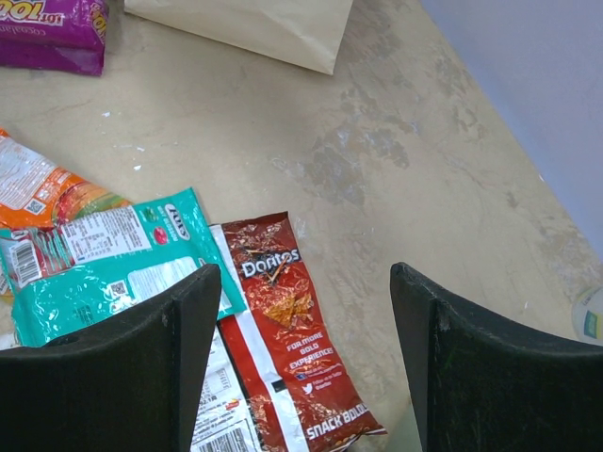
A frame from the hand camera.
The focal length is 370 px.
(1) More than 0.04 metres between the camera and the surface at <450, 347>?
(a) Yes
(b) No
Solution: (a)
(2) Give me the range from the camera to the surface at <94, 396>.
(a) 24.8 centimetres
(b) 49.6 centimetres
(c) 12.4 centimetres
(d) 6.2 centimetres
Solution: (d)
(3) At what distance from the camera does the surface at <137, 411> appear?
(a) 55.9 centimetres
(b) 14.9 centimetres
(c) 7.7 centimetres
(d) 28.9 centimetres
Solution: (c)
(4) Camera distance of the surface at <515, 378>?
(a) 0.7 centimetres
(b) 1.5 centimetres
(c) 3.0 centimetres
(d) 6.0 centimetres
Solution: (d)
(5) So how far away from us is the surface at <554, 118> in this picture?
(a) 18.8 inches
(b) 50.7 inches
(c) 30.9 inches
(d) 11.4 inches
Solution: (a)
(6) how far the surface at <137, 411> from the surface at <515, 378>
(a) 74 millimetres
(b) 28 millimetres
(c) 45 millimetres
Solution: (a)
